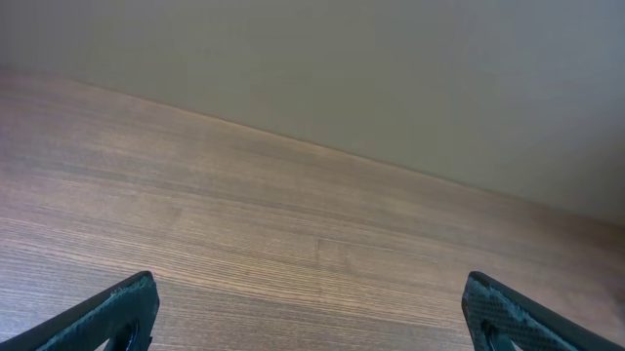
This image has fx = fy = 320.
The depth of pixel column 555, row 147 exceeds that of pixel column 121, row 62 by 12.9 cm.
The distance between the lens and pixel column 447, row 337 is 32.0 cm.
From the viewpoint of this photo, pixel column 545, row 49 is 54.8 cm away.
